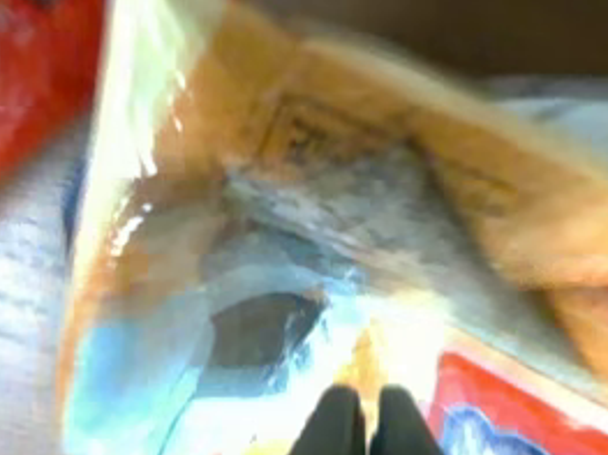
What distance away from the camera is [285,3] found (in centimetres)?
11.7

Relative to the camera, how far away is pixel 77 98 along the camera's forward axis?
0.124 meters

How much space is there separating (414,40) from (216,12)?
30 mm

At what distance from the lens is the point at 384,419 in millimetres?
84

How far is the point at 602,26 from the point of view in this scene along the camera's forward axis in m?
0.103

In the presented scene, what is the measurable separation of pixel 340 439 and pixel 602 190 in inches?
2.14

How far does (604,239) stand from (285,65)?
0.054m

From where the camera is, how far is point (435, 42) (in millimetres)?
112

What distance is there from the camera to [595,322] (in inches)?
4.55

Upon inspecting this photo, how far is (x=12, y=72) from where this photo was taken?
0.385ft

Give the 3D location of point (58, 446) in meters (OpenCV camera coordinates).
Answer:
(-0.055, 0.050, 0.182)

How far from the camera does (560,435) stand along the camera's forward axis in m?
0.127

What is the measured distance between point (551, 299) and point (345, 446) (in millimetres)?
52

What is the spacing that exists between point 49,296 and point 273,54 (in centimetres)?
8.1

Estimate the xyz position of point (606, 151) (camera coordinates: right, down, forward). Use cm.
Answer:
(4.5, -1.1, 10.8)

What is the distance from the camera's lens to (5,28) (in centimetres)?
11.3

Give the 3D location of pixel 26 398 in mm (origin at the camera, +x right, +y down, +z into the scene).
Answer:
(-62, 38, 178)
